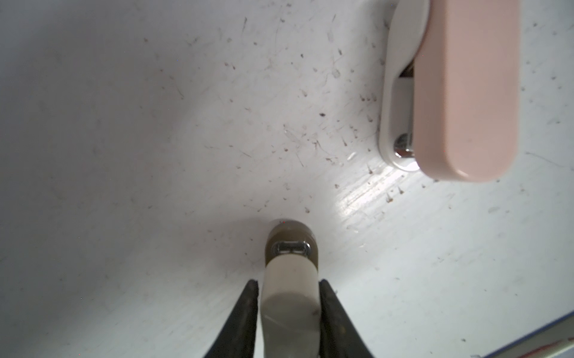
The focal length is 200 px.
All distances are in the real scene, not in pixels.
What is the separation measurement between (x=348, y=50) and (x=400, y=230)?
0.285 feet

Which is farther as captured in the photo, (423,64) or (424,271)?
(424,271)

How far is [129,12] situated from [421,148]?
0.133 m

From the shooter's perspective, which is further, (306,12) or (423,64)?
(306,12)

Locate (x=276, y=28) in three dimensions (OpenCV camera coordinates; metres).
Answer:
(-0.004, -0.061, 0.090)

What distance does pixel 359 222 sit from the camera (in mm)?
106

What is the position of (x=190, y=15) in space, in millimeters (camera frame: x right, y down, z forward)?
(-42, -67, 90)

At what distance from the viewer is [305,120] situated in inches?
3.81

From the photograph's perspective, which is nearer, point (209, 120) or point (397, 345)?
point (209, 120)

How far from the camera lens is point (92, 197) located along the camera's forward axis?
10.9 cm

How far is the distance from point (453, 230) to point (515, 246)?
0.034m

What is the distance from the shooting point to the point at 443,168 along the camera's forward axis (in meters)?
0.063

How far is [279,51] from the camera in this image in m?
0.092

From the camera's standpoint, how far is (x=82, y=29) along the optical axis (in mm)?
93

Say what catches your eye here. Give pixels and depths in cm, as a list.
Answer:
- pink mini stapler [465,92]: 5.9 cm

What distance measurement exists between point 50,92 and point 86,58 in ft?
0.084

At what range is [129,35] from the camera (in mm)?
93

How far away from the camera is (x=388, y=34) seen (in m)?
0.089
